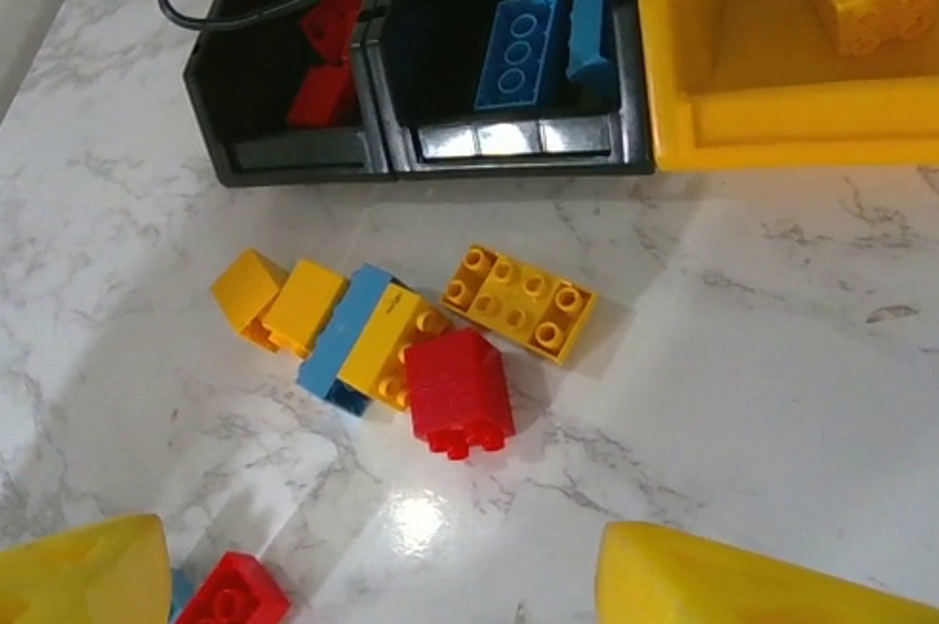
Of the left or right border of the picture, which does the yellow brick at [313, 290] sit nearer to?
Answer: Left
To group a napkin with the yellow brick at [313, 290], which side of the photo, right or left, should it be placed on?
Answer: Left
